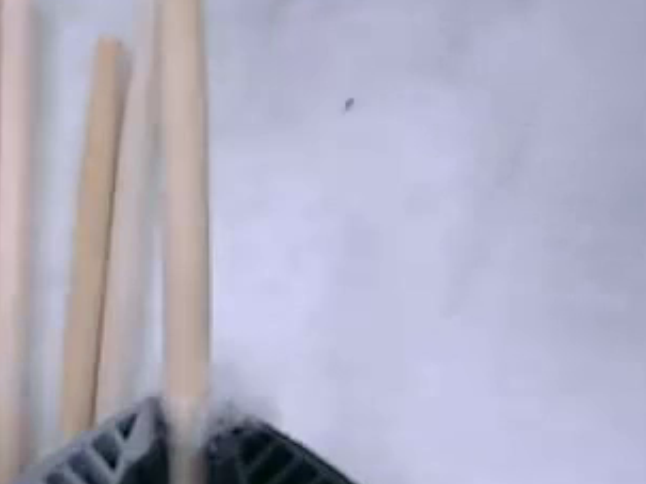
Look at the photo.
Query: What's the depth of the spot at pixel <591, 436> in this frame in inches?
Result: 6.6 inches
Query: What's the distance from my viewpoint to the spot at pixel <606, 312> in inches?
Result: 6.4 inches
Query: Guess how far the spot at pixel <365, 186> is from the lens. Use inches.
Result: 6.3 inches
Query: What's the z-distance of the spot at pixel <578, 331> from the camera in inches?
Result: 6.4 inches
